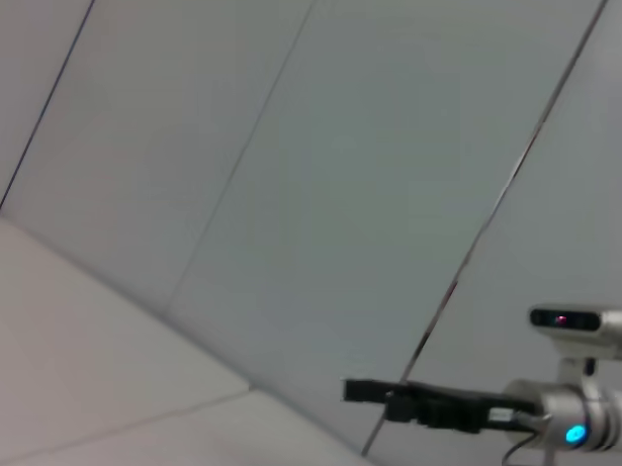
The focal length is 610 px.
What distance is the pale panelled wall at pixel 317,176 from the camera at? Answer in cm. approx. 89.3cm
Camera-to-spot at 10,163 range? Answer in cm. approx. 104.0cm
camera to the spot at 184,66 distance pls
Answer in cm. approx. 98.4cm
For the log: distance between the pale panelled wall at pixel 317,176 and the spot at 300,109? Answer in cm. approx. 10.4cm
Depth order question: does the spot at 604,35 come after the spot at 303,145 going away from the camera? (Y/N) N
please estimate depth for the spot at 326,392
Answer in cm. approx. 86.3cm
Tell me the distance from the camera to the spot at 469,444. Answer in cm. approx. 79.2cm
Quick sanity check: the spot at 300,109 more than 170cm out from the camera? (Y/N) N
